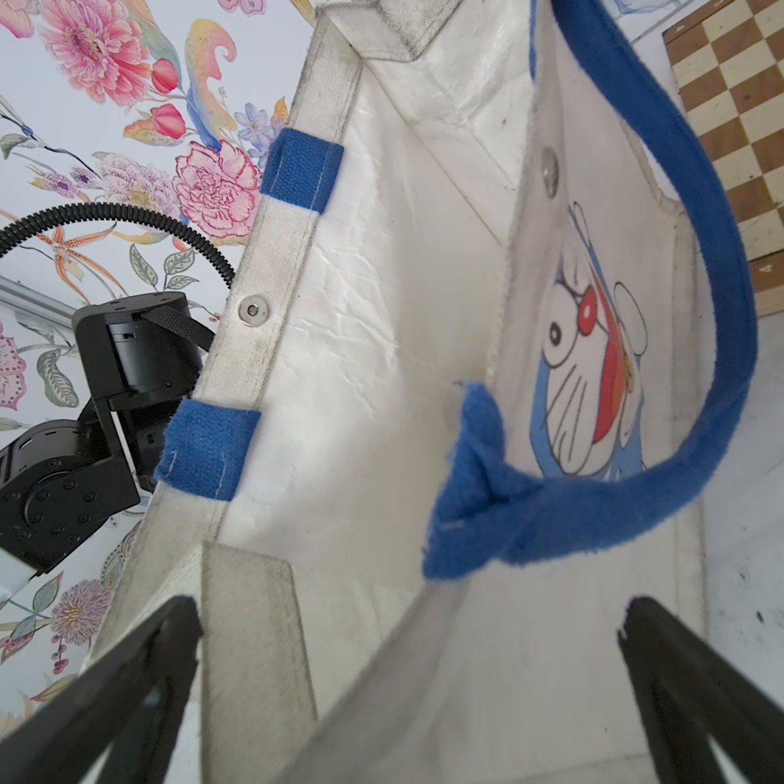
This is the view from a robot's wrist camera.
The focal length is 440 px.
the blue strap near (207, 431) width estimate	36 millimetres
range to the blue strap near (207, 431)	202 millimetres
